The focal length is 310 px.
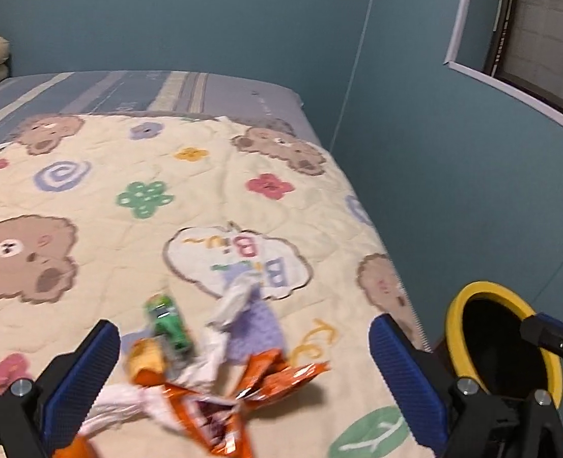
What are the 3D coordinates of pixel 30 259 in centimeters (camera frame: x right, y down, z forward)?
(-34.7, 4.2, 33.1)

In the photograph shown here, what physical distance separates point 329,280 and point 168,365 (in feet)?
0.781

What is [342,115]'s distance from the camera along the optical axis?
173.9 centimetres

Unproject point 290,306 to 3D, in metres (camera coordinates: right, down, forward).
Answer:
(0.012, 0.096, 0.383)

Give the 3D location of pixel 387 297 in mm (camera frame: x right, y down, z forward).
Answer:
(152, 96, 420)

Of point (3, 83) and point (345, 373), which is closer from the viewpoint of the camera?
point (345, 373)

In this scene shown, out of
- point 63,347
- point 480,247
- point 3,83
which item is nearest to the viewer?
point 63,347

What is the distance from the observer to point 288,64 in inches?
60.94

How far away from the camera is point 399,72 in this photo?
113.9 centimetres

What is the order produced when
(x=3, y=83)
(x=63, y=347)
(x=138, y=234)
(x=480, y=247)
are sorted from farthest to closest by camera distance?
(x=3, y=83) → (x=480, y=247) → (x=138, y=234) → (x=63, y=347)

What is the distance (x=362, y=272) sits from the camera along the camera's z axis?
450 millimetres

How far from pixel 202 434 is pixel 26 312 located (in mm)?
259

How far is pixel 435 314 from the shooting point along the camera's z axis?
83.7 centimetres

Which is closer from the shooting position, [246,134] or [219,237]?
[219,237]

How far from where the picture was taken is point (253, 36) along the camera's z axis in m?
1.428

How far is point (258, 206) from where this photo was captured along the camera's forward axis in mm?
526

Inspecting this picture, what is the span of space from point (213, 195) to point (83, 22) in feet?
5.225

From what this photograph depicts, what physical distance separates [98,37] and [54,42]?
0.300m

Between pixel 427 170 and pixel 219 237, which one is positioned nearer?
pixel 219 237

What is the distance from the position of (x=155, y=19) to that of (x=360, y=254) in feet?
5.237

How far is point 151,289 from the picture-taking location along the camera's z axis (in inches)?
14.09

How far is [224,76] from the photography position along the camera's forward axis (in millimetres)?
1484

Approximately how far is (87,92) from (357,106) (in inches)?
51.94
